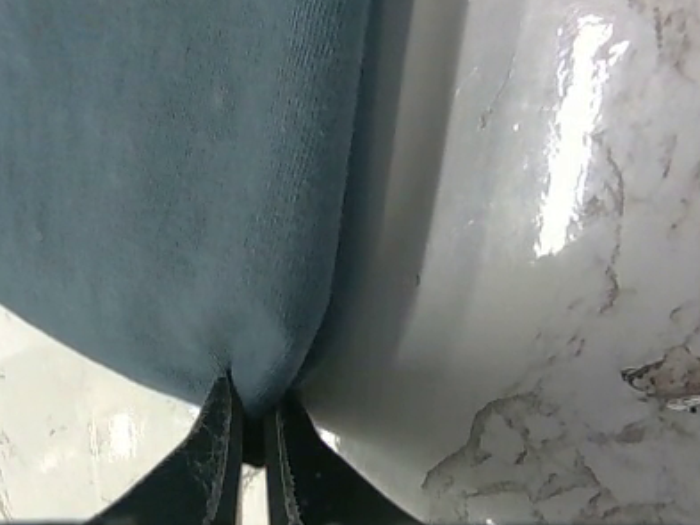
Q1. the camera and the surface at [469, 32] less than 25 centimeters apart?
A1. Yes

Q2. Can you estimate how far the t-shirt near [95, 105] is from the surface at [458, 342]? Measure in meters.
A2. 0.097 meters

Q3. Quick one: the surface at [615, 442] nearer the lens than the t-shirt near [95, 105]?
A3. Yes

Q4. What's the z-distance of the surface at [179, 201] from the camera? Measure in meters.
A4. 0.142 meters

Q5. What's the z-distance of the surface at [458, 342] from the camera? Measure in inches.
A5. 4.7 inches

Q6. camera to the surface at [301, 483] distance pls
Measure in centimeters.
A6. 8.9 centimeters

